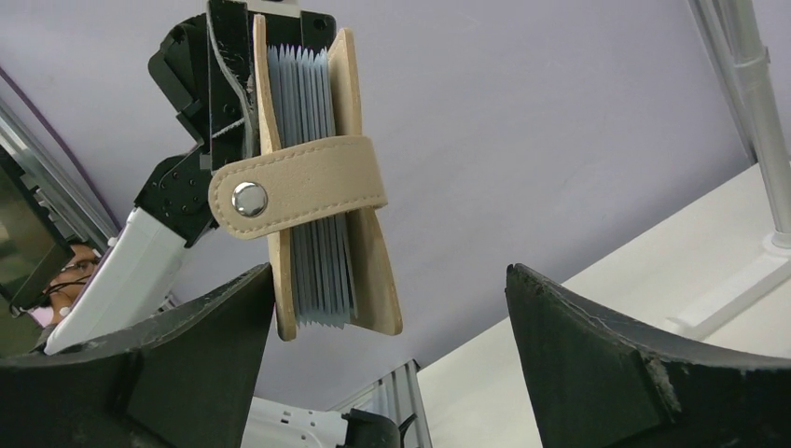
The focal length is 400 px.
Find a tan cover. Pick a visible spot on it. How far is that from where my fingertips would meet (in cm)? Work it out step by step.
Where the fingertips would meet: pixel (389, 271), depth ≈ 15.0 cm
Tan cover: pixel (320, 179), depth ≈ 11.1 cm
Ahead = object depth - fingertip depth = 11.1 - 15.0 = -3.9 cm
Right of the fingertips ≈ -1.9 cm
Down from the fingertips ≈ -2.9 cm
Distance = √(ahead² + right² + down²) = √((-3.9)² + (-1.9)² + (-2.9)²) = 5.2 cm
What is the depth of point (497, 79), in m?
0.652
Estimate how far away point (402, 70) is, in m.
0.640
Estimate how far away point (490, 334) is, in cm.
69.6
